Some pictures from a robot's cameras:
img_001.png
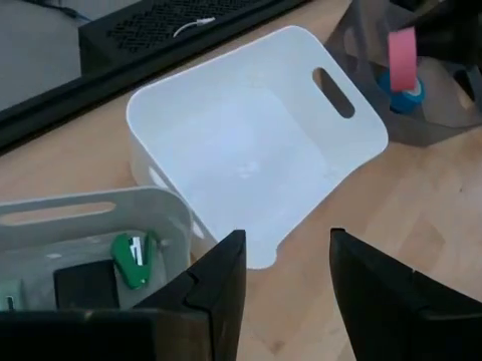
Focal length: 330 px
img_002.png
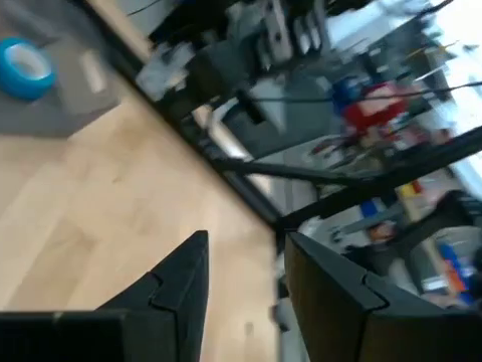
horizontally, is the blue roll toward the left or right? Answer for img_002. left
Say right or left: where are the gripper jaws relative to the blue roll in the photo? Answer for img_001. left
